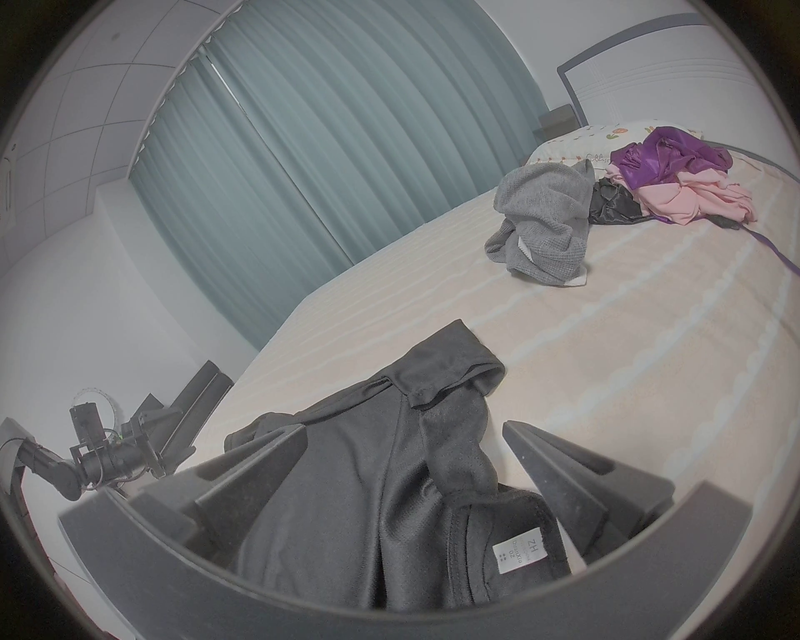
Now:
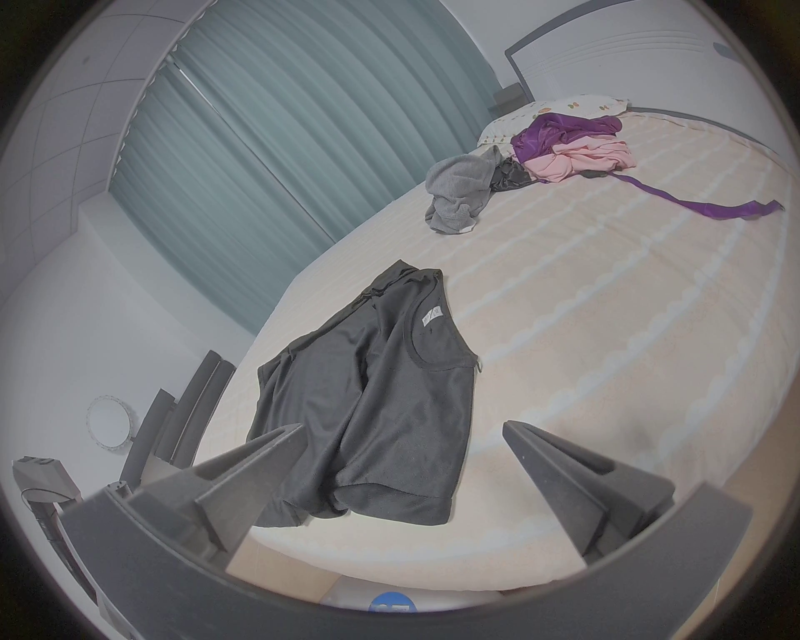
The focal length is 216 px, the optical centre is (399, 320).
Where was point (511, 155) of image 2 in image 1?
[612, 176]
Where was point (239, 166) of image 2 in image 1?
[259, 169]
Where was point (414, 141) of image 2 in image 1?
[452, 160]
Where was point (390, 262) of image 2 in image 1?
[434, 318]
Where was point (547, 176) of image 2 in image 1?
[670, 214]
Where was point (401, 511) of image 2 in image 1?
out of view
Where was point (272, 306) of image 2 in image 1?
[279, 324]
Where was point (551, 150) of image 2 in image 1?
[676, 178]
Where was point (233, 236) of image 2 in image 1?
[246, 243]
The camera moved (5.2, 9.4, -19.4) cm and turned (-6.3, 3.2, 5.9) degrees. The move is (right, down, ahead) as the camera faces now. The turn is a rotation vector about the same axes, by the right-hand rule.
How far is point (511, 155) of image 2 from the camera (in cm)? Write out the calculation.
Same point in image 1: (612, 176)
Lens distortion: too large to triangulate
Depth by eye ≈ 41.0 cm
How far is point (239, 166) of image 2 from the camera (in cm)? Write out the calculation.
Same point in image 1: (259, 169)
Lens distortion: too large to triangulate
Depth by eye ≈ 118.3 cm
